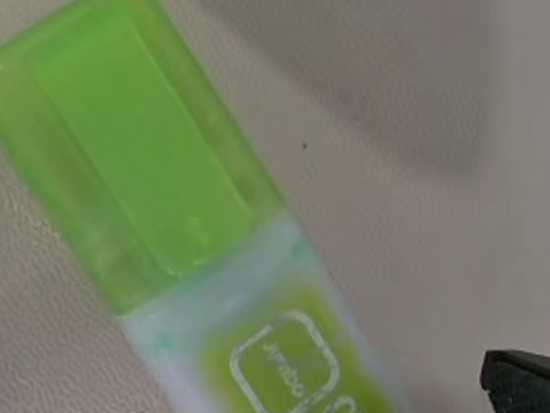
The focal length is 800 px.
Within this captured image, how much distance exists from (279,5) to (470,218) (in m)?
0.041

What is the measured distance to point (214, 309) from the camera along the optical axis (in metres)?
0.088

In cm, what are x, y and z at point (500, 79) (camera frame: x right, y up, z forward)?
(3.3, 1.8, 12.7)

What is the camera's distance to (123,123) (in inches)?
3.48

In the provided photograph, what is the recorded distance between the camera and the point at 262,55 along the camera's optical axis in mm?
114

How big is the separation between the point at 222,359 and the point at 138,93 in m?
0.031

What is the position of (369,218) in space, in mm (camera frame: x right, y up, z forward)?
(13, -2, 116)

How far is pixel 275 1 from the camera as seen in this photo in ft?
0.380

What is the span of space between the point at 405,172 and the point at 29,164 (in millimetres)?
56

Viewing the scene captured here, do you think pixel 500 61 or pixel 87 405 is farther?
pixel 500 61

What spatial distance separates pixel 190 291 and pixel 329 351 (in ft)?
0.057

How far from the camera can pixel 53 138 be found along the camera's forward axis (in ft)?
0.283

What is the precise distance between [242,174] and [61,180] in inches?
0.81

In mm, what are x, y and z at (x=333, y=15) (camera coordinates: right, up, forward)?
(8, 26, 119)

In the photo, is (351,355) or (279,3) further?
(279,3)

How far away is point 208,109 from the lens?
0.092 metres

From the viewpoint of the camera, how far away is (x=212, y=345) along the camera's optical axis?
88 mm

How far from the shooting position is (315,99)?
0.116 meters

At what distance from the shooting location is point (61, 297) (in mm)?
99

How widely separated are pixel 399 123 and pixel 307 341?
0.138 ft
